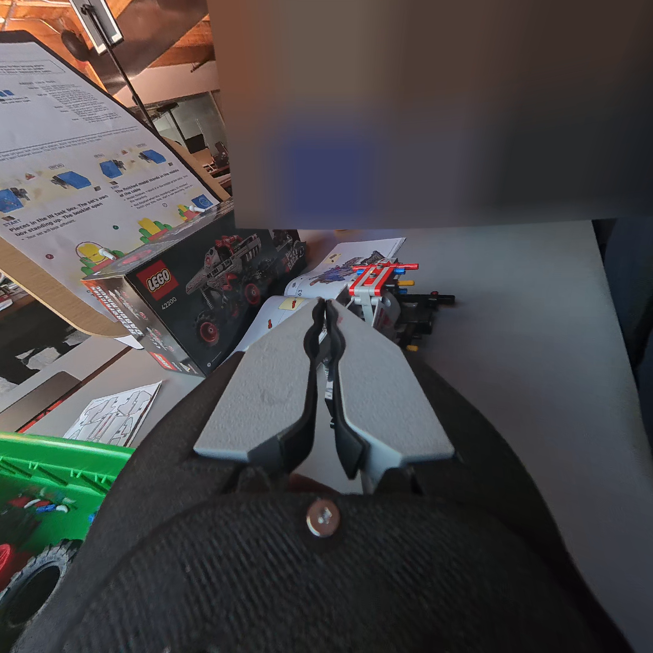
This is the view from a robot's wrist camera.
Which object lies further away from the lens, the partly built Lego model near <385, 293> or point <570, 303>? Answer in a sentence. Between the partly built Lego model near <385, 293> and point <570, 303>, the object deeper in the scene is point <570, 303>.
Tell me the distance between the partly built Lego model near <385, 293> and the tilted instruction board near <70, 159>. Answer in a sentence. The tilted instruction board near <70, 159> lies at a distance from the partly built Lego model near <385, 293> of about 0.474 meters.
I want to know how far the grey table near <512, 335> is from the sticker sheet near <116, 413>. Answer in a sentence. The 3D distance between the grey table near <512, 335> and the sticker sheet near <116, 413> comes to 0.431 meters.
Can you see whether the tilted instruction board near <70, 159> or the grey table near <512, 335> is farther from the camera? Answer in a sentence. Of the tilted instruction board near <70, 159> and the grey table near <512, 335>, the more remote from the camera is the tilted instruction board.
Check which of the black tyre near <32, 579> and point <94, 307> is farther from the camera. Answer in a sentence. Checking the black tyre near <32, 579> against point <94, 307>, the farther from the camera turns out to be point <94, 307>.
What is the depth value of the sticker sheet near <116, 413>? Answer in a sentence. The depth at the sticker sheet near <116, 413> is 0.324 meters.
Range to point <35, 410>? Answer in a sentence. The estimated depth of point <35, 410> from the camera is 0.384 meters.
